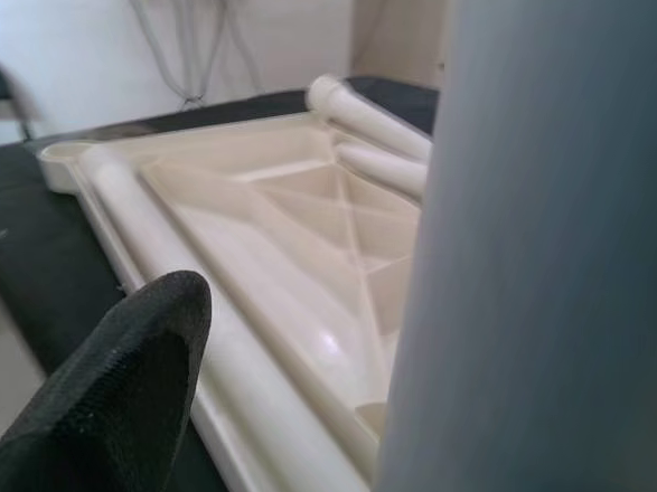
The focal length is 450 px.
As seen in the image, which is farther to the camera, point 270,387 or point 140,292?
point 270,387

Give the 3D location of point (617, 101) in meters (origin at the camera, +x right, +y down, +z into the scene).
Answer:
(0.034, -0.017, 0.054)

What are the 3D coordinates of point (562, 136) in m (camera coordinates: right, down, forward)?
(0.029, -0.014, 0.057)

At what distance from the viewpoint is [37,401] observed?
0.197 feet

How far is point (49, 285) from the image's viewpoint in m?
0.308

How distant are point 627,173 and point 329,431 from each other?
0.161 metres

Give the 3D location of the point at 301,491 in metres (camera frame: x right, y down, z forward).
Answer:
(-0.010, 0.087, 0.161)

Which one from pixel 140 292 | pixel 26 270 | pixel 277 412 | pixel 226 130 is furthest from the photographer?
pixel 226 130

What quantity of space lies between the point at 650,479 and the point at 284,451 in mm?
138

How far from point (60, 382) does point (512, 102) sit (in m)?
0.072

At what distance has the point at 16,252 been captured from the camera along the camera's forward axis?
339 millimetres

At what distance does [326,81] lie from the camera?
0.506m

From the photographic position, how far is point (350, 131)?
0.466 meters

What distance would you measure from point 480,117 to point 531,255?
0.073ft

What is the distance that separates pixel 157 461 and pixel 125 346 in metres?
0.019

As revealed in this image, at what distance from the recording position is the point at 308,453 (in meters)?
0.174

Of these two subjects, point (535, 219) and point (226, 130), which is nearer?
point (535, 219)

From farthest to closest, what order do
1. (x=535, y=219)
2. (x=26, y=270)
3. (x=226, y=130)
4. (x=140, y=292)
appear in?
1. (x=226, y=130)
2. (x=26, y=270)
3. (x=140, y=292)
4. (x=535, y=219)

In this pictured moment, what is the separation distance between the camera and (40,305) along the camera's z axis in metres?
0.294

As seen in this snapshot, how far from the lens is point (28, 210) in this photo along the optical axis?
38.5 cm

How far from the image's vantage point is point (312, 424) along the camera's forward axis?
186 mm

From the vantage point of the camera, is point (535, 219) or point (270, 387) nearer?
point (535, 219)

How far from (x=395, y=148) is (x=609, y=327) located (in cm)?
38.3
